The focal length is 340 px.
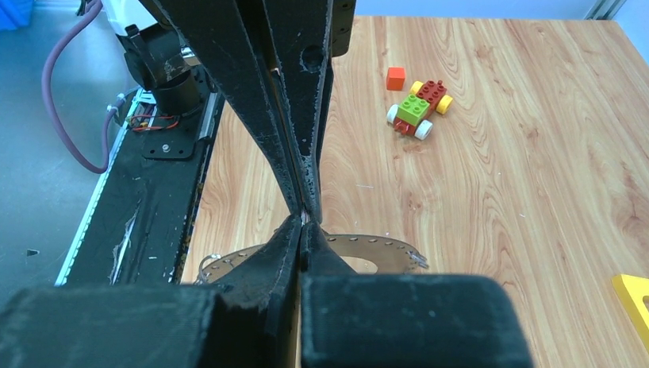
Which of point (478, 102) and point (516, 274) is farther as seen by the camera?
point (478, 102)

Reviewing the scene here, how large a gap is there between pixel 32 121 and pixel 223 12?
577 millimetres

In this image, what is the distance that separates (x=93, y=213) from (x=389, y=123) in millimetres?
418

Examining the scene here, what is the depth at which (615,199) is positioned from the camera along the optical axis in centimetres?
44.7

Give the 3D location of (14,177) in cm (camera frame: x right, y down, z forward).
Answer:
(-41.7, -0.9, 44.3)

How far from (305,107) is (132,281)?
1.174 feet

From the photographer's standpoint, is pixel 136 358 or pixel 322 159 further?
pixel 322 159

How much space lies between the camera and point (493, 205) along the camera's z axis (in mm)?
439

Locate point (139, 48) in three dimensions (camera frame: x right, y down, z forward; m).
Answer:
(-0.210, -0.154, 0.377)

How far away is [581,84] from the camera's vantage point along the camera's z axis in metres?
0.563

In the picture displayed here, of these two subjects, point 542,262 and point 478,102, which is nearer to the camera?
point 542,262

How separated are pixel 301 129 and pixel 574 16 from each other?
0.847m

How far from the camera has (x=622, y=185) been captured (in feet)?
1.505

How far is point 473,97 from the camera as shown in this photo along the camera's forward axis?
1.781 ft

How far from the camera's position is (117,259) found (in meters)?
0.386

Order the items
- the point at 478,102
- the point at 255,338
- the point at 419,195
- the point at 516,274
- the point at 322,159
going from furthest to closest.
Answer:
1. the point at 478,102
2. the point at 322,159
3. the point at 419,195
4. the point at 516,274
5. the point at 255,338

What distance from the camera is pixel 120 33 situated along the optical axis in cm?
37.3

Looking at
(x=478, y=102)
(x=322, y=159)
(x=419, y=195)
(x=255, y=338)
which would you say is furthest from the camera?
(x=478, y=102)

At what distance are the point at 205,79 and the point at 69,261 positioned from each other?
297mm

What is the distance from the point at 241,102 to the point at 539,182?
467 mm

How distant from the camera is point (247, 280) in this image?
8.0 centimetres

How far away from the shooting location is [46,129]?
1.598 feet

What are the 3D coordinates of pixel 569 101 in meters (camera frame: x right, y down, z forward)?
(0.387, -0.130, 0.542)
